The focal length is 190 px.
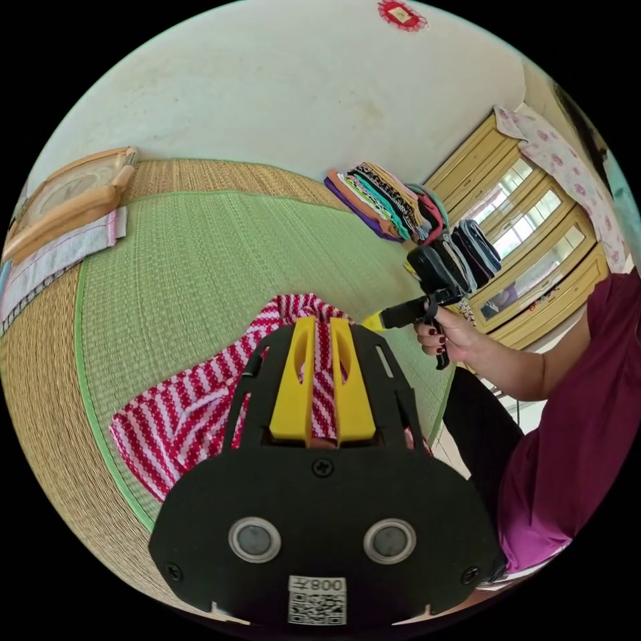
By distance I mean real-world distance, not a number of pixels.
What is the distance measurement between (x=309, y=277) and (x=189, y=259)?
0.25 meters

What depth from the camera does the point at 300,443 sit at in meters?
0.06

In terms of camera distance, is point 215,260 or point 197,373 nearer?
point 197,373

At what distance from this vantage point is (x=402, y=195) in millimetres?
725

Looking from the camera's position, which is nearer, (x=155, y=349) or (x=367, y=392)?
(x=367, y=392)

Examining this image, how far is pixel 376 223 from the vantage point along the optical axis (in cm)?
83.5

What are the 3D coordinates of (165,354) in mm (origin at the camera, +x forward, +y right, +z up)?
(188, -198, -35)

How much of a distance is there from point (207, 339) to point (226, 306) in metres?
0.06

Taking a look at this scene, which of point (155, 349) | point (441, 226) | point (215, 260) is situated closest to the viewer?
point (155, 349)

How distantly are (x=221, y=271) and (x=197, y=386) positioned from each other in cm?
20.1

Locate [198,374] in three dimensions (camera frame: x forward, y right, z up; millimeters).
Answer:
(195, -148, -58)

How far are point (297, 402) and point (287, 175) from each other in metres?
0.96

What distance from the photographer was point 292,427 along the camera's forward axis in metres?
0.06

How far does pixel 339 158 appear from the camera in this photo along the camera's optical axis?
81.5 cm

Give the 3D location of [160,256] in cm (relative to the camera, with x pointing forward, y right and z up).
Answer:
(23.9, -27.8, 12.2)

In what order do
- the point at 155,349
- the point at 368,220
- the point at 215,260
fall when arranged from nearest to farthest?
the point at 155,349, the point at 215,260, the point at 368,220

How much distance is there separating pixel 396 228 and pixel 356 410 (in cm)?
103.0

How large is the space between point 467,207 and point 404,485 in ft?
7.11

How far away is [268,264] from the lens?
363 mm

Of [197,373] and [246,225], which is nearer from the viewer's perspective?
[197,373]

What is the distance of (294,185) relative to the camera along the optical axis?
2.190 ft

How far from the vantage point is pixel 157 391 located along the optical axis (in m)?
0.16

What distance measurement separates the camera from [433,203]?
1.13 m
